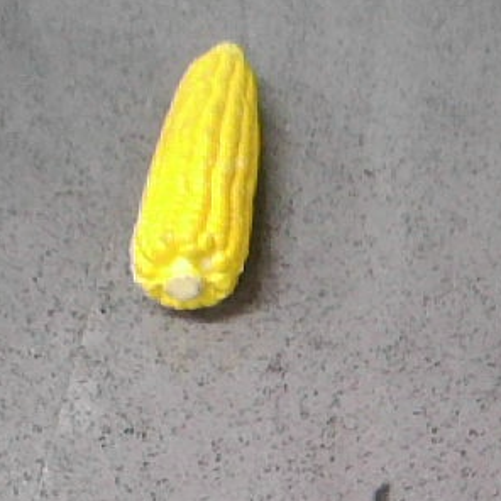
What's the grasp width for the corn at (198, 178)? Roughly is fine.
5 cm

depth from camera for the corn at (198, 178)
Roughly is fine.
35 cm

